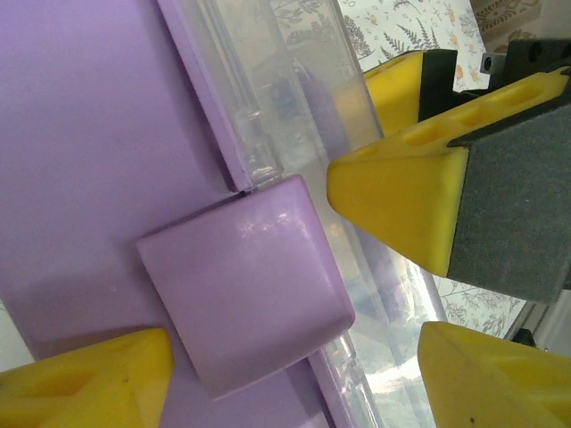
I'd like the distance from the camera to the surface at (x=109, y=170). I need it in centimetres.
Looks like 8.7 centimeters.
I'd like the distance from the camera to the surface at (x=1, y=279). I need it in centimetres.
Looks like 8.3 centimeters.
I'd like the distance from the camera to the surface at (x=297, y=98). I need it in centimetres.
Looks like 10.9 centimeters.
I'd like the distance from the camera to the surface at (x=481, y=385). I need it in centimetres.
Looks like 6.4 centimeters.
